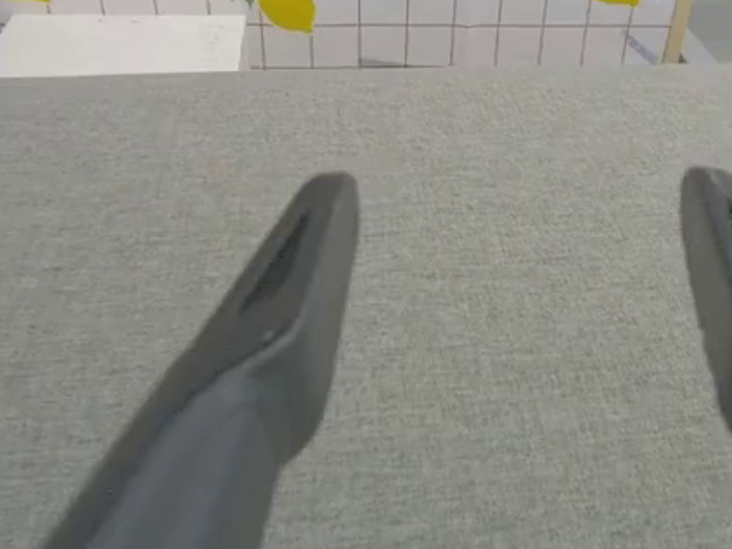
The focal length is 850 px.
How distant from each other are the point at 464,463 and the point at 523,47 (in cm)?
77.4

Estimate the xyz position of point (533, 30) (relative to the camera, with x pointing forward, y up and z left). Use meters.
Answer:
(0.895, 0.267, -0.182)

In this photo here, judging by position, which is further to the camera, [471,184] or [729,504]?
[471,184]

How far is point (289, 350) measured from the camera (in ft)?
0.296

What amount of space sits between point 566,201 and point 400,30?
25.50 inches

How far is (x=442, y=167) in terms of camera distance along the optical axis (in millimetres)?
303

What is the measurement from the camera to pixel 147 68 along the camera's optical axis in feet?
2.612

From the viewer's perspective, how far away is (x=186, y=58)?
81.1 cm

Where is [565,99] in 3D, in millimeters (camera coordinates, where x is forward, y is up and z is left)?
(339, 72, -82)

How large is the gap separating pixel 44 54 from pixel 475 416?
2.366ft

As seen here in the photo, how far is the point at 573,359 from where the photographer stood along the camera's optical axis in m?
0.234

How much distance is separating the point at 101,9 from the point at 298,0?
0.636 ft

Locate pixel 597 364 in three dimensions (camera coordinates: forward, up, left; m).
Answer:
(0.233, -0.025, -0.063)

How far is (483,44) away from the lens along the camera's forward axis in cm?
90.2

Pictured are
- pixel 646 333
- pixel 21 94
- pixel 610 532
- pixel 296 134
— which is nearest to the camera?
pixel 610 532

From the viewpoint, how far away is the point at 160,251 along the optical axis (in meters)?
0.276

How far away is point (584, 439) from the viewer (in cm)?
21.5

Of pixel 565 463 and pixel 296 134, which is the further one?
pixel 296 134

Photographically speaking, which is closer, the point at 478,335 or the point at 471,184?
the point at 478,335

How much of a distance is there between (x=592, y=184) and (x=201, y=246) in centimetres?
13.4

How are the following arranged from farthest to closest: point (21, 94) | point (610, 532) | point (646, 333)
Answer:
1. point (21, 94)
2. point (646, 333)
3. point (610, 532)

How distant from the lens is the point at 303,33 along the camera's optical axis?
888mm

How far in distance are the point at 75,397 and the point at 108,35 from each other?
68.4 cm
